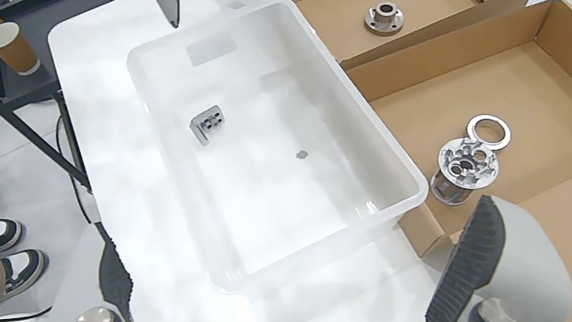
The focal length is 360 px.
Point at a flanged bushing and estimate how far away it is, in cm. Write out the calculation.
Pixel: (384, 16)
Edges: (364, 19), (403, 19)
Apparent size = 403 − 364 = 39 px
Physical size ≈ 5.8 cm
Depth = focal length × physical size / apparent size = 360 × 5.8 / 39 = 53.5 cm
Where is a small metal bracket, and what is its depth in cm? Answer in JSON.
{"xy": [209, 124], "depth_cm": 44.6}
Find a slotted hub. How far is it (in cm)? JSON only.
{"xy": [464, 168], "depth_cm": 35.8}
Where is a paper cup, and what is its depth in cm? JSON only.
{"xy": [14, 44], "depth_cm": 90.6}
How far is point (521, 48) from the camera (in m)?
0.50
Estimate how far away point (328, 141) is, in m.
0.43
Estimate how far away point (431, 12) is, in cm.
53.6
